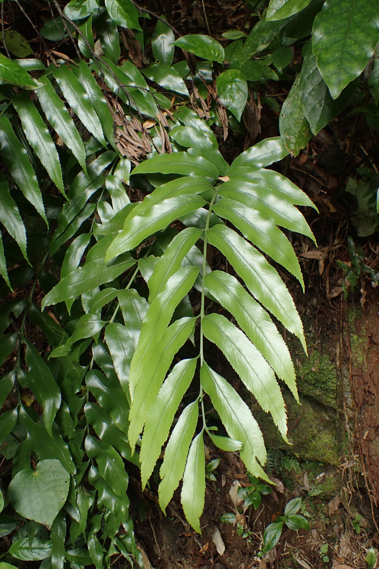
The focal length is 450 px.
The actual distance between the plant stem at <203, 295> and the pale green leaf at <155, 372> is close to 10.6 cm.
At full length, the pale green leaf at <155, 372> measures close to 14.0 cm.
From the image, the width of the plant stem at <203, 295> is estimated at 0.4 cm.
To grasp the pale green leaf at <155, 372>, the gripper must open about 3.6 cm.
